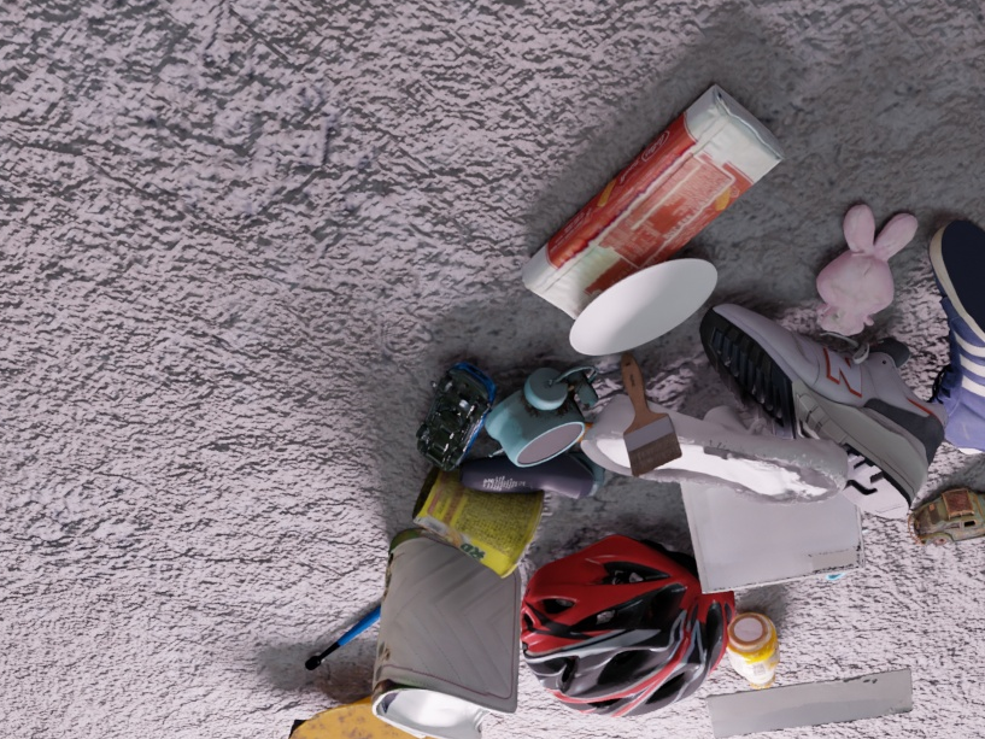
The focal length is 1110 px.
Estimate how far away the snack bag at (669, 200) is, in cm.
87.4
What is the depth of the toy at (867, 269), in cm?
91.8
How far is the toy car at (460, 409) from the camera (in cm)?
101.7
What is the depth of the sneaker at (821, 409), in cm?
96.3
